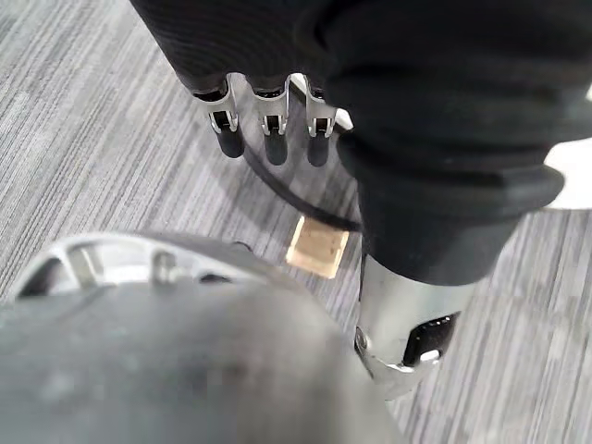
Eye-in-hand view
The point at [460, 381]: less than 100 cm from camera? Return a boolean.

True

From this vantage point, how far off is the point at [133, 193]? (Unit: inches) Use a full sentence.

The range from the camera to the point at [133, 193] is 20.8 in.

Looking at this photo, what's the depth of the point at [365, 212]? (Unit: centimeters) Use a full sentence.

The point at [365, 212] is at a depth of 8.0 cm.

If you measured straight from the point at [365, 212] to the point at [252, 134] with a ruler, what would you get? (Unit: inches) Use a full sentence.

The segment joining the point at [365, 212] and the point at [252, 134] has a length of 21.8 in.

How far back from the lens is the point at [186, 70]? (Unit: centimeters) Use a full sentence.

In camera coordinates, the point at [186, 70] has a depth of 9.2 cm.

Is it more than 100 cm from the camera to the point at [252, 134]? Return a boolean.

False

